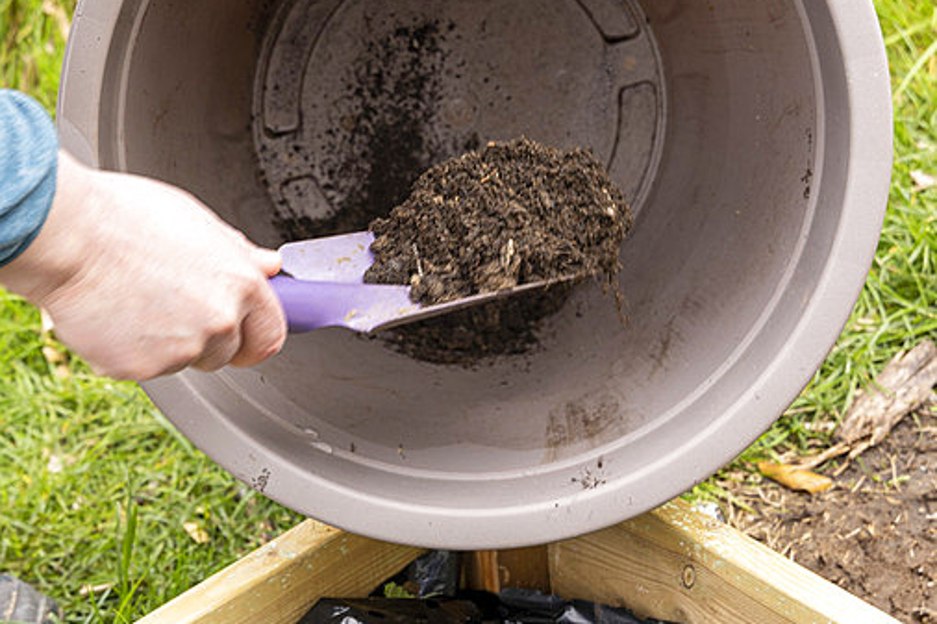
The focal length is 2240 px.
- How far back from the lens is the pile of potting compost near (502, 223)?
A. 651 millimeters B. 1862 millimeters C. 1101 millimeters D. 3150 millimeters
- C.
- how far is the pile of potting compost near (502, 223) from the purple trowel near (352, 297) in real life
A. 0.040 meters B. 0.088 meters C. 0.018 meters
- B.
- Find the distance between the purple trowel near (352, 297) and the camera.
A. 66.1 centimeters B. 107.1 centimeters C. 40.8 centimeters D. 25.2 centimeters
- B.
